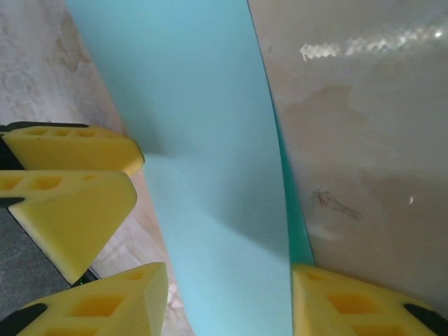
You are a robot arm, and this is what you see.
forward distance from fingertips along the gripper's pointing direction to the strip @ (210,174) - 27mm
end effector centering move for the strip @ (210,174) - 6mm left; 25mm up
